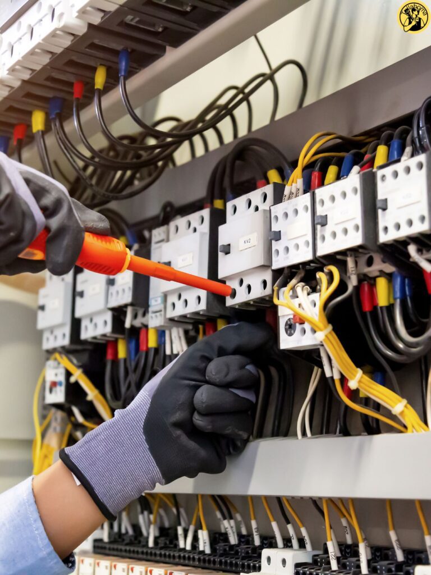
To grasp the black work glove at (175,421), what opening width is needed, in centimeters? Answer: 9.5 cm.
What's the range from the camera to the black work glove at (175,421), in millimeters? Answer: 864 mm.
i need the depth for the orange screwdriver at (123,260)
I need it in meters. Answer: 0.837 m.
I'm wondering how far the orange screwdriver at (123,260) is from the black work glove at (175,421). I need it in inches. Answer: 5.5 in.
